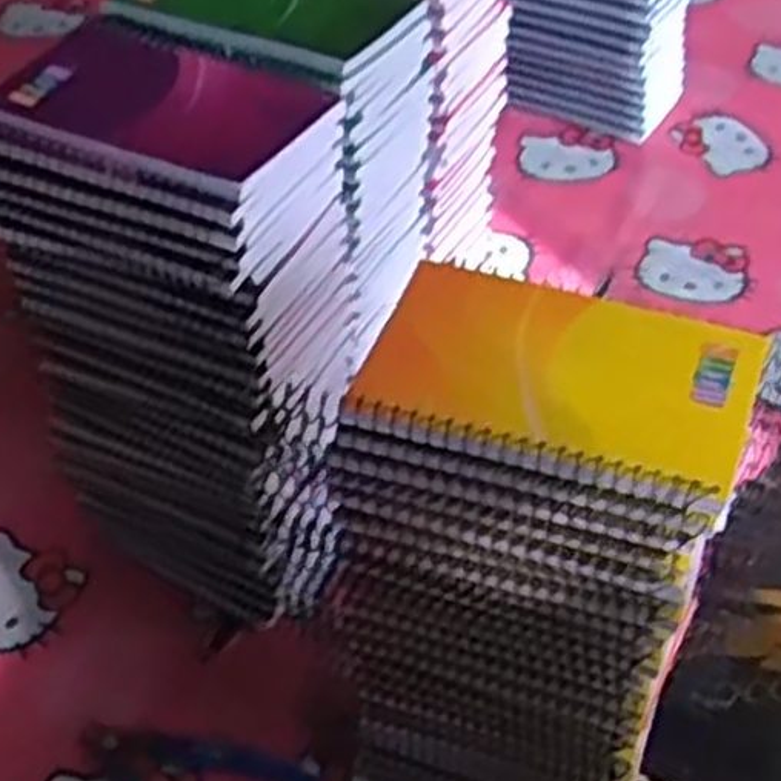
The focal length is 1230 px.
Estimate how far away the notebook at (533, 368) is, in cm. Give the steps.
Edges: (382, 330), (750, 420)
Real size ≈ 13.1 cm
Apparent size = sqrt((750 - 382)^2 + (420 - 330)^2) = 379 px
Distance from the camera = focal length * real size / apparent size = 1230 * 13.1 / 379 = 42.5 cm
